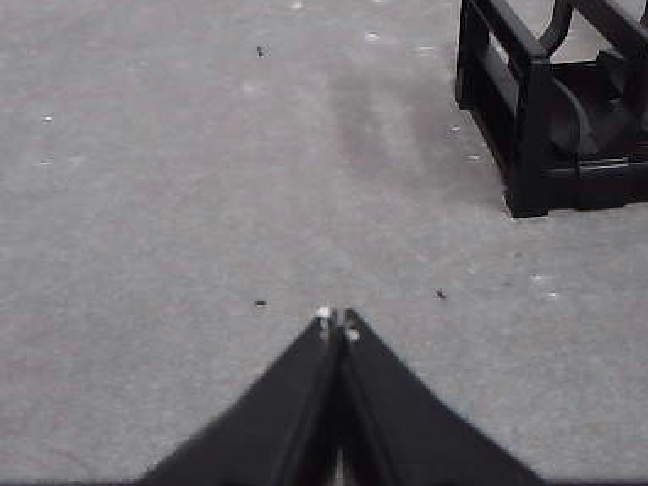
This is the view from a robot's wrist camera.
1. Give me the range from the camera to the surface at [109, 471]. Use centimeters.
25.3 cm.
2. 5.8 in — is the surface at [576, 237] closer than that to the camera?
no
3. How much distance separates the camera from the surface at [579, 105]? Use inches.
Its depth is about 14.6 in.
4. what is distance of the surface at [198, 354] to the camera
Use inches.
11.4 in, roughly.
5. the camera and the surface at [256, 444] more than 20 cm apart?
no
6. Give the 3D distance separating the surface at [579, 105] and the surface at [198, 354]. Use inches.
Approximately 8.6 in.
